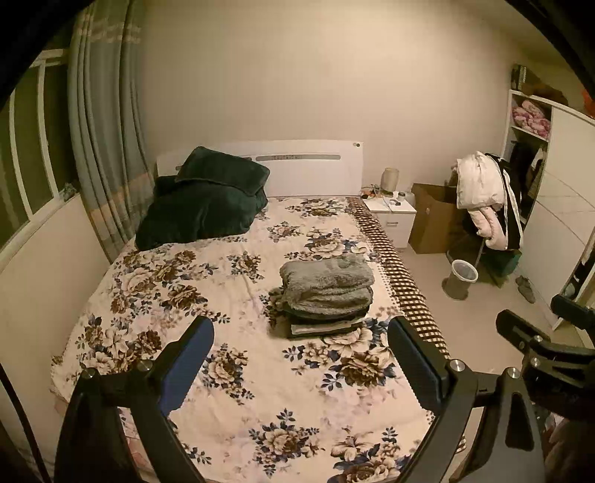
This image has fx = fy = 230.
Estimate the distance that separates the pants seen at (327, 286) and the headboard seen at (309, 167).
147.8 cm or so.

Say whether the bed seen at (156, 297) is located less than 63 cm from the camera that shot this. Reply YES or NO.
NO

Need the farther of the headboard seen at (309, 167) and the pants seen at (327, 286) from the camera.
It would be the headboard.

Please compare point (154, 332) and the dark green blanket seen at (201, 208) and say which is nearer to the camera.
Pretty sure it's point (154, 332).

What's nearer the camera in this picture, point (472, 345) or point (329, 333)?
That's point (329, 333).

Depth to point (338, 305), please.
About 79.8 cm.

